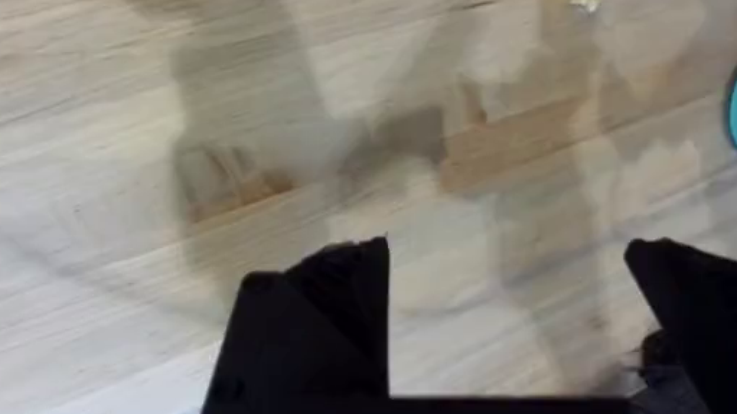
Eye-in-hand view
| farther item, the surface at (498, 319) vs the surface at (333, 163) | surface at (498, 319) |
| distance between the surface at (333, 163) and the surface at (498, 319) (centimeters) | 22.1 |
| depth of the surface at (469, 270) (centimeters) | 45.7 |
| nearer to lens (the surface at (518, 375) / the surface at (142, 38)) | surface at (142, 38) |
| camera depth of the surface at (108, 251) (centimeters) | 35.1 |
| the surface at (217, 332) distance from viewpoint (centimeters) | 39.1 |
